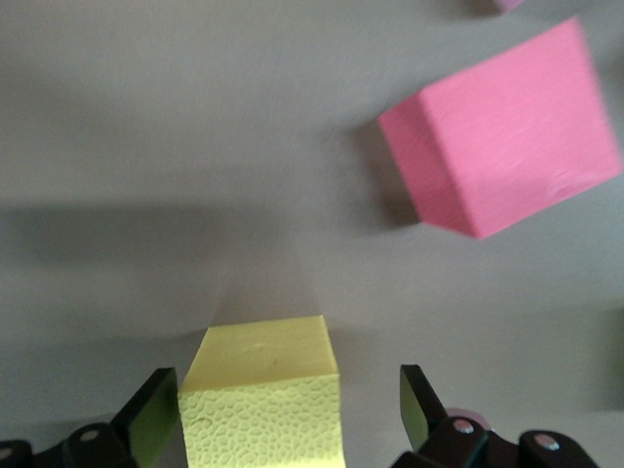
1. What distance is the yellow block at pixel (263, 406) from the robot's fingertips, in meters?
0.031 m.
